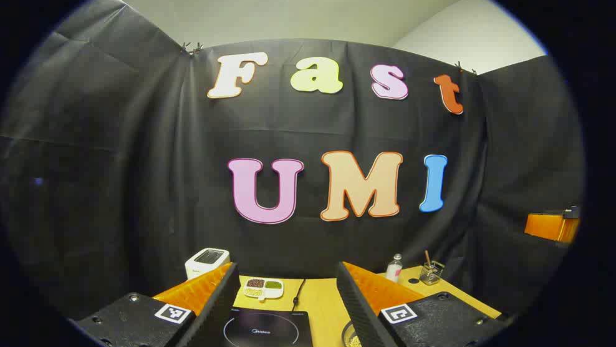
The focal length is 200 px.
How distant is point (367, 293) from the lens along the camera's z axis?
96 millimetres

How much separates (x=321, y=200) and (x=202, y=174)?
54.6 centimetres

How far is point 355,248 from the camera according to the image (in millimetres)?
803

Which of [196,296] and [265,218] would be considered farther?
[265,218]

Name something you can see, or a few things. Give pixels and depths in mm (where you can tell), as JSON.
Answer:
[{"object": "small bottle", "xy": [395, 266], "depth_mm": 644}, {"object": "black induction cooktop", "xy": [264, 340]}, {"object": "white toaster", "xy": [206, 262], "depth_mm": 587}, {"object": "glass holder", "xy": [430, 271]}]

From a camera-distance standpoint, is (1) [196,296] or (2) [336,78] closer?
(1) [196,296]

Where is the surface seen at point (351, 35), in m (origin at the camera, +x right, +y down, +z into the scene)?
(0.336, -1.090, 1.062)

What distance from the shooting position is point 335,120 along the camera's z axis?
0.84m

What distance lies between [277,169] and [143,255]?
76.4 centimetres

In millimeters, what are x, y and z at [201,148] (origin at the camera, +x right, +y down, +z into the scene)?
(-494, -136, 830)

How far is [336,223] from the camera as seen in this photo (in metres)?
0.81

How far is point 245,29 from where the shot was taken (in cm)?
99.7

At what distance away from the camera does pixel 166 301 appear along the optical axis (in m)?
0.06

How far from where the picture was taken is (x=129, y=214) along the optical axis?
548 mm

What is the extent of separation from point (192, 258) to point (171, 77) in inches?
41.31

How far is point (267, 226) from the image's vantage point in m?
0.81

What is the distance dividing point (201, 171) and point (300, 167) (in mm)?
452
